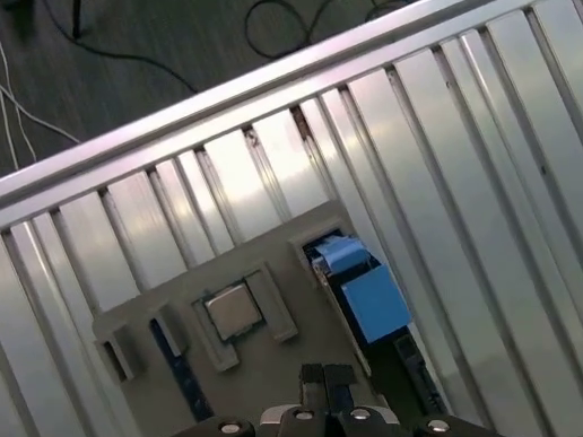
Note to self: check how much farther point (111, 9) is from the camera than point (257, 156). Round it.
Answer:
84 centimetres
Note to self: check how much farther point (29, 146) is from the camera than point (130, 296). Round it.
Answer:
85 centimetres
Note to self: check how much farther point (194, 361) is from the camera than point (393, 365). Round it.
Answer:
14 centimetres
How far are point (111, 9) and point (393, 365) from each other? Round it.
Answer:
129 centimetres
